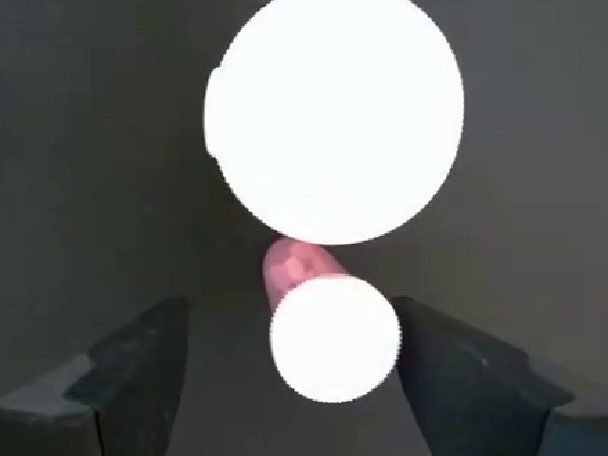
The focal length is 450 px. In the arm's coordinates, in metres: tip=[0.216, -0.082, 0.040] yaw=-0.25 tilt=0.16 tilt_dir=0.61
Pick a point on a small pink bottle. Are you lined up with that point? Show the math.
Small pink bottle: at (334, 334)
Spot straight below the gripper: (291, 314)
Gap right in the picture: about 0.004 m
Gap up in the picture: about 0.005 m, after correcting for the viewing angle (in raw pixels, the point is below the landing spot)
Picture right, in the arm's axes = (cos(yaw), sin(yaw)) = (cos(-0.25), sin(-0.25)) = (0.969, -0.247)
Picture up, in the arm's axes = (-sin(yaw), cos(yaw)) = (0.247, 0.969)
Move = gap right * picture right + gap up * picture up = 0.004 * (0.969, -0.247) + 0.005 * (0.247, 0.969) = (0.005, 0.004) m
Goal = tip + move = (0.216, -0.082) + (0.005, 0.004) = (0.221, -0.078) m
Distance to move = sqrt(0.005^2 + 0.004^2) = 0.006 m
Lined up (within 0.02 m)? 0.006 < 0.02, so yes
